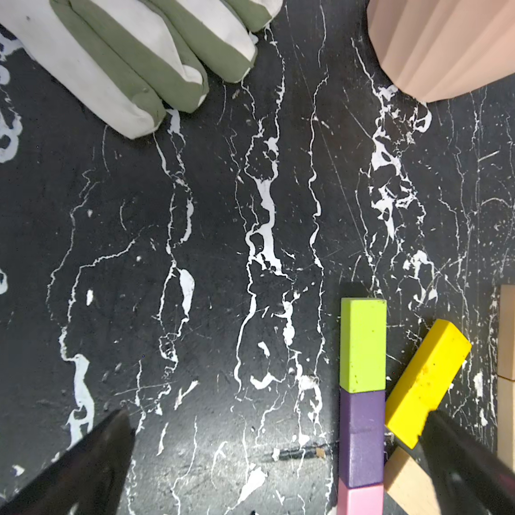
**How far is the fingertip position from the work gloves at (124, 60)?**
20.4 centimeters.

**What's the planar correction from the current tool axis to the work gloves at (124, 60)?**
Left: 9.4 centimeters / up: 10.7 centimeters.

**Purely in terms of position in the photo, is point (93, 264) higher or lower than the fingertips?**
Higher.

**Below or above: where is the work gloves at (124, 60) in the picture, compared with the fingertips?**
Above.

